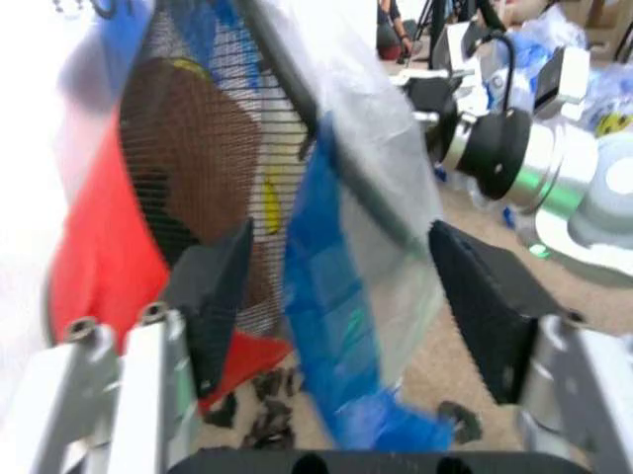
A string stretched from pixel (90, 245) to pixel (316, 346) would measure 16.0 centimeters.
Of the two, pixel (129, 289) and pixel (450, 37), the one nearest the camera is pixel (129, 289).
From the lens, pixel (467, 207) is about 92.3 centimeters away.
